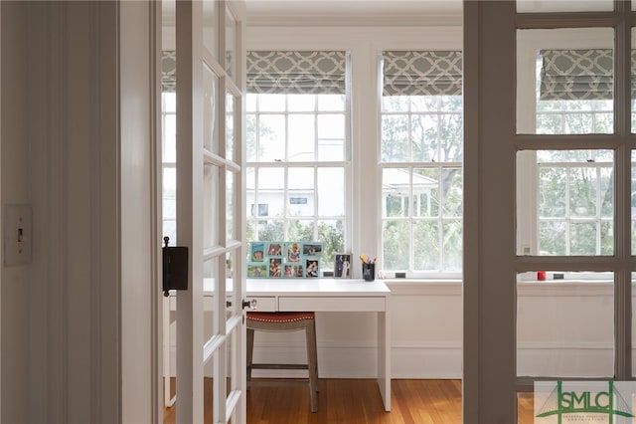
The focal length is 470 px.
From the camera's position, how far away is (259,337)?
373cm

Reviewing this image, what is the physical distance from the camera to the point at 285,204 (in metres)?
3.87

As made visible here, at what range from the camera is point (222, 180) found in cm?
157

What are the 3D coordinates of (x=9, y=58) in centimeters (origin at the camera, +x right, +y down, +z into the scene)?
(-56, -28, 86)

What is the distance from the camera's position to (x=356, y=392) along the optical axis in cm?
341

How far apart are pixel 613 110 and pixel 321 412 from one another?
8.38 ft

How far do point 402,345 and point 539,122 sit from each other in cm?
288

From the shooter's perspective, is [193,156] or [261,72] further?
[261,72]

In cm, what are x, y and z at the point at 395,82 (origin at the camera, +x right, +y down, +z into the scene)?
(61, -103, 376)

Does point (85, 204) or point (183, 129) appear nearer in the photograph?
point (85, 204)

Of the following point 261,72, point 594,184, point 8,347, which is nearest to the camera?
point 8,347

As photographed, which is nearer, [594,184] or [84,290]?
[84,290]

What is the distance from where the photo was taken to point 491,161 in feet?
3.79

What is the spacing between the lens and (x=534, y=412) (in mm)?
1159

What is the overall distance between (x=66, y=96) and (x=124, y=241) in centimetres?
30

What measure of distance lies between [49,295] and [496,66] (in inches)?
43.5

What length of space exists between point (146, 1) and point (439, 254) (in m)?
3.21

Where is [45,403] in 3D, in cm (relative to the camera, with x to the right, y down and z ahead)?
(-52, 37, 90)

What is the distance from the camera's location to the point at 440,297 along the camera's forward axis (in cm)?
372

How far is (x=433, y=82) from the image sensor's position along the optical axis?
3742 mm

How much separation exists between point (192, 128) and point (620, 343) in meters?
1.16

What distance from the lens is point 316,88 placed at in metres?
3.79

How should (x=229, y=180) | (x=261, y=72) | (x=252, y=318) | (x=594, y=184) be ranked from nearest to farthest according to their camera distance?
(x=594, y=184), (x=229, y=180), (x=252, y=318), (x=261, y=72)
